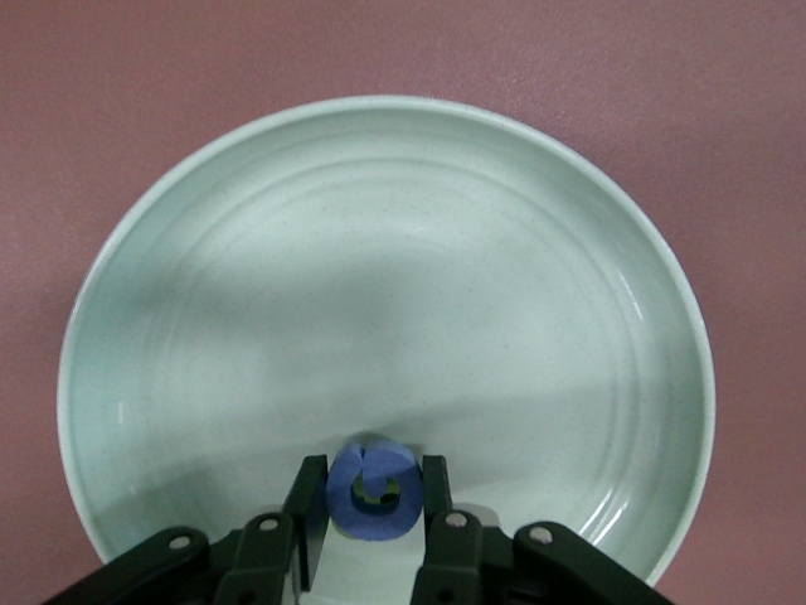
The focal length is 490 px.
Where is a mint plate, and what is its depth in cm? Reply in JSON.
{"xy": [379, 227], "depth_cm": 15.5}
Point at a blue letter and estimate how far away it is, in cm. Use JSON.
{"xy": [374, 489], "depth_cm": 14.8}
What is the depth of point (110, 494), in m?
0.155
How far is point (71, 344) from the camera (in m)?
0.139
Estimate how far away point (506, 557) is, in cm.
10.8
